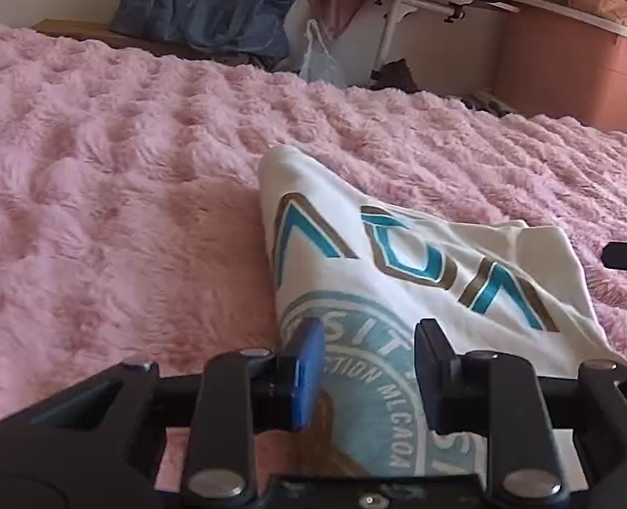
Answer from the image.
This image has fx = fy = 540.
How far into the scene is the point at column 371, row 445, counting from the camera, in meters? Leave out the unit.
0.219
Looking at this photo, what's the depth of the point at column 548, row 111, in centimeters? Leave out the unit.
142.5
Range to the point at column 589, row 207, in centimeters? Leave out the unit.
58.3
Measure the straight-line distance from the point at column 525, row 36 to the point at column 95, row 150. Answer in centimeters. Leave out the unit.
144.8
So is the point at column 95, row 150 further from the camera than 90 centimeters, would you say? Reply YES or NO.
NO
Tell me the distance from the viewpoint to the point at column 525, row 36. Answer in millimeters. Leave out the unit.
1472
